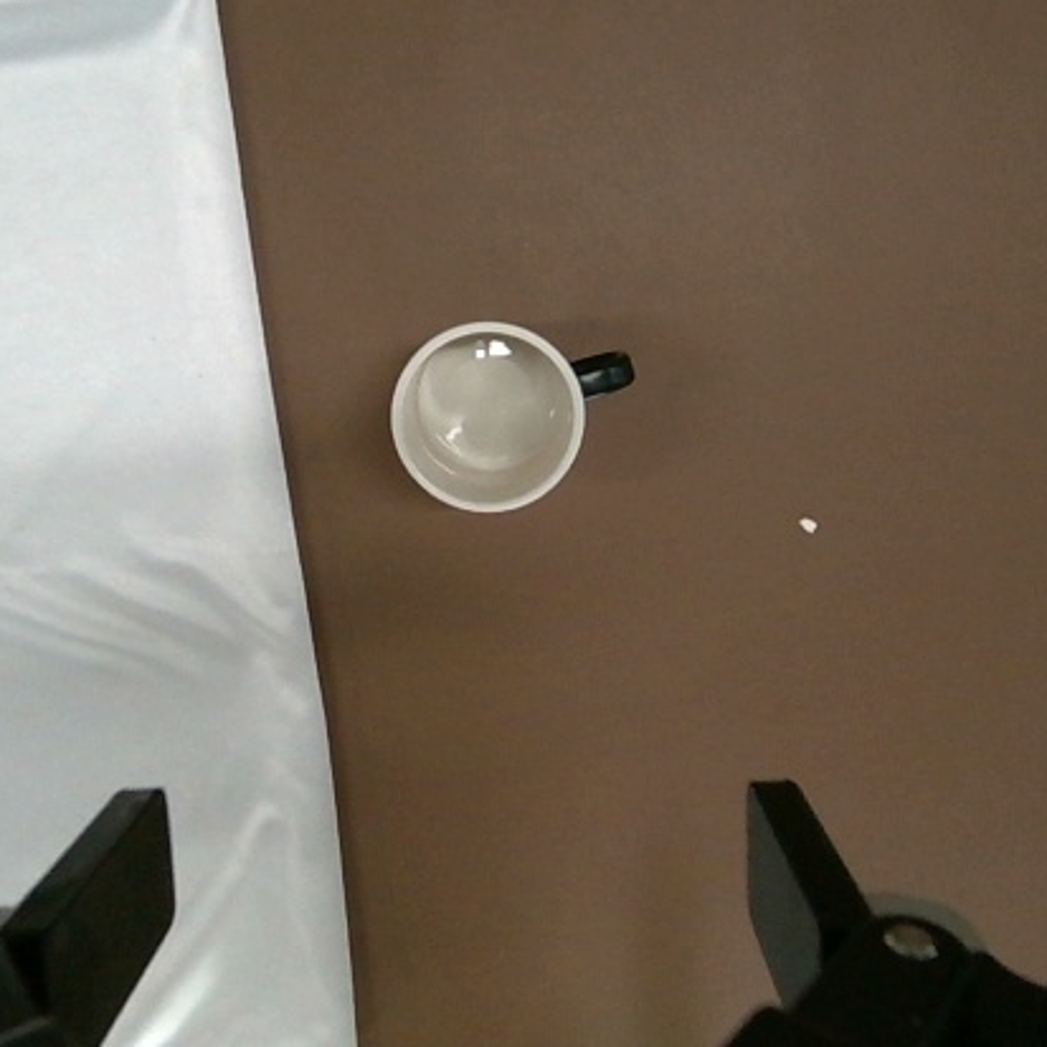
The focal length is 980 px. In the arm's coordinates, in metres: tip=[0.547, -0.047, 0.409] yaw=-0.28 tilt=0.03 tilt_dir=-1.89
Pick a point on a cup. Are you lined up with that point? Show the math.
Cup: at (488, 411)
Spot straight below the gripper: (500, 446)
Gap right in the image ≈ -0.007 m
Gap up in the image ≈ 0.021 m
Image right, in the arm's axes = (cos(yaw), sin(yaw)) = (cos(-0.28), sin(-0.28)) = (0.961, -0.276)
Image up, in the arm's axes = (-sin(yaw), cos(yaw)) = (0.276, 0.961)
Move = gap right * image right + gap up * image up = -0.007 * (0.961, -0.276) + 0.021 * (0.276, 0.961) = (-0.001, 0.022) m
New position = tip + move = (0.547, -0.047) + (-0.001, 0.022) = (0.546, -0.025) m
Length of the move = sqrt((-0.001)^2 + 0.022^2) = 0.022 m
Lined up (within 0.02 m)? 0.022 >= 0.02, so no
